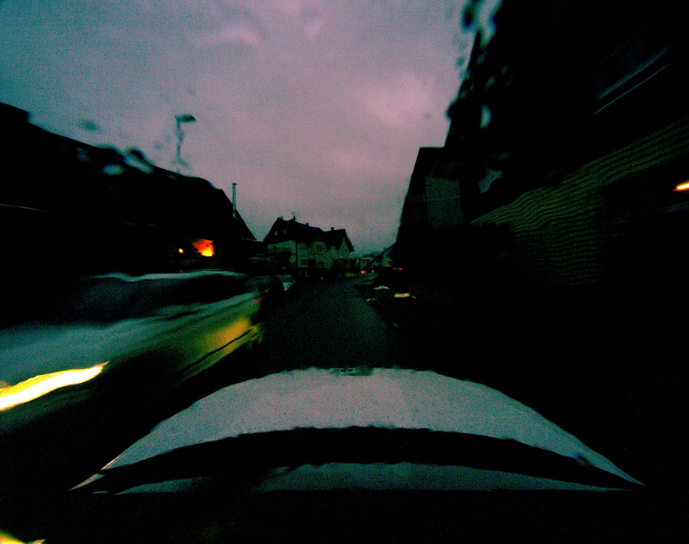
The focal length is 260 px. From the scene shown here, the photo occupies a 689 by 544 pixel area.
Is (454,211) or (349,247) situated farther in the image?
(349,247)

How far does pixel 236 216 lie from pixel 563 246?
20095mm

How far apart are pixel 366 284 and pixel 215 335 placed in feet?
76.3

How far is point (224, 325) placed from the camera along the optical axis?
12.5ft

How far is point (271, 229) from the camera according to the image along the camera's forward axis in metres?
49.5

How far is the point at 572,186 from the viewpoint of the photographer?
246 inches

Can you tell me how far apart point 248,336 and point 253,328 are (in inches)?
7.7

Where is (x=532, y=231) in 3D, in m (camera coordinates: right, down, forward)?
(5.43, -1.13, 7.66)

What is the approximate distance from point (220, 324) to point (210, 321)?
19 centimetres

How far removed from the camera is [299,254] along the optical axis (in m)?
47.5

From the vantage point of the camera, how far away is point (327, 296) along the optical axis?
16.5 m

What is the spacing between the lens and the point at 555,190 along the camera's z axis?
6790 millimetres

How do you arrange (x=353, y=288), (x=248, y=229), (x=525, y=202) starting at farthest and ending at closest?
(x=353, y=288) → (x=248, y=229) → (x=525, y=202)

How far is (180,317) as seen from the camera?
3150 mm

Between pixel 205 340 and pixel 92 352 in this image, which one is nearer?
pixel 92 352

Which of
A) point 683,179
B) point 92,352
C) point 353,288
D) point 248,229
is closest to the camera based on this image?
point 92,352

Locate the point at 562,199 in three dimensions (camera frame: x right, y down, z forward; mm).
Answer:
(5438, -1799, 6572)

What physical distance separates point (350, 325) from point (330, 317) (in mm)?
1444

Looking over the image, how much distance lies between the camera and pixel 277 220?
160ft

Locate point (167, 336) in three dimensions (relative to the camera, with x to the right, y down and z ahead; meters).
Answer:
(-1.95, 0.70, 2.77)

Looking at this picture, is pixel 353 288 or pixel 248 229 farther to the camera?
pixel 353 288

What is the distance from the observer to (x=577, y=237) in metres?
6.21

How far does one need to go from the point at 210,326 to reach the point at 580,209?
8.11m
